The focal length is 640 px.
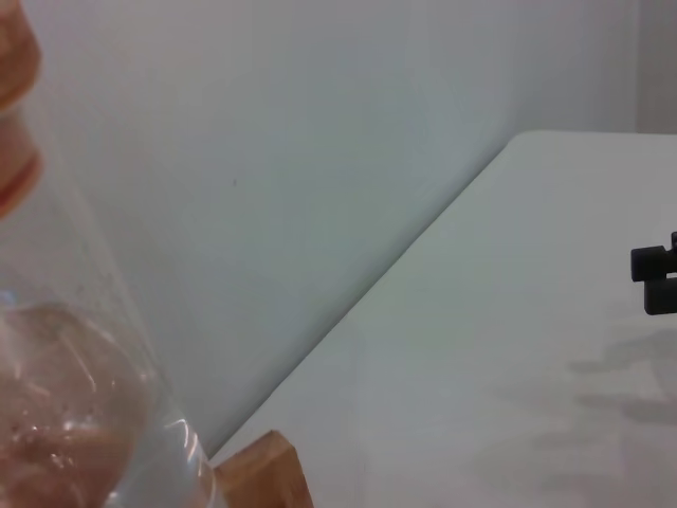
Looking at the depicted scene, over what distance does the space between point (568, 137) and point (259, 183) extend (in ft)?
1.387

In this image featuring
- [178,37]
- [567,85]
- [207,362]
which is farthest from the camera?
[567,85]

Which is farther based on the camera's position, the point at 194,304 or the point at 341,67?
the point at 341,67

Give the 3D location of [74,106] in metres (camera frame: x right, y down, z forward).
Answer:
(-0.129, -0.075, 0.326)

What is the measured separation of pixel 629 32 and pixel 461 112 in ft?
1.759

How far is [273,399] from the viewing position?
458mm

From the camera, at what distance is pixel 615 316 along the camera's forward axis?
457 mm

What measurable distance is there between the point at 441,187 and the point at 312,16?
0.800ft

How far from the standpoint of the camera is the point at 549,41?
77.4 centimetres

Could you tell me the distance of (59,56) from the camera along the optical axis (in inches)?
12.40

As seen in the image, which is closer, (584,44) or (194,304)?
(194,304)

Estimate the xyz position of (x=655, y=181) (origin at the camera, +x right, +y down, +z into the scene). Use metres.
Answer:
(0.298, -0.069, 0.599)

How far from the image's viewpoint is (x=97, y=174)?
342 mm

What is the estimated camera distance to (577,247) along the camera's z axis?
537 millimetres

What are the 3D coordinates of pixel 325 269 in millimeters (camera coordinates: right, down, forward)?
(-5, 10, 512)

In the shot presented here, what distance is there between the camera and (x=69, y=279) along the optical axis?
0.337m

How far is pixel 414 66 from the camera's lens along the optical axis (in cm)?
56.0

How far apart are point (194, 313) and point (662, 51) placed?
96.4cm

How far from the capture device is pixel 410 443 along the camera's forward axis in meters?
0.399

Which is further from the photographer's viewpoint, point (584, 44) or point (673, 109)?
point (673, 109)

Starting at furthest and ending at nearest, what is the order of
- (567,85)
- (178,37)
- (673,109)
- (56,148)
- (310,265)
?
(673,109)
(567,85)
(310,265)
(178,37)
(56,148)

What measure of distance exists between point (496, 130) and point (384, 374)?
363mm

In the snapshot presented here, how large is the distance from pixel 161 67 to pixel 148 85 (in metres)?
0.014
